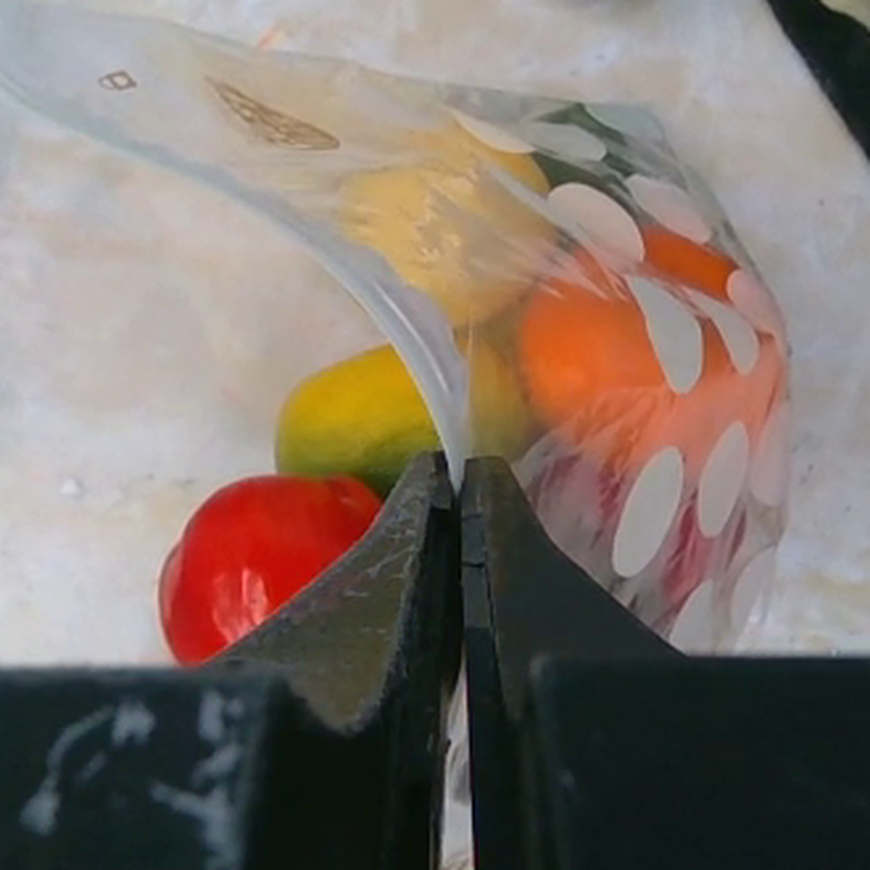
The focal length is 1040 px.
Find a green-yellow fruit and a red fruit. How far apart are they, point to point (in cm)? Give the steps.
Green-yellow fruit: at (359, 417), depth: about 27.0 cm
Red fruit: at (264, 536), depth: about 22.8 cm
Offset in the image plane: about 2.8 cm
Depth offset = 27.0 - 22.8 = 4.2 cm
Straight-line distance = sqrt(offset in the image plane^2 + depth offset^2) = sqrt(2.8^2 + 4.2^2) = 5.0 cm
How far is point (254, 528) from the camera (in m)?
0.232
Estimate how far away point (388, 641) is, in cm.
8.1
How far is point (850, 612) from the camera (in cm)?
37.7
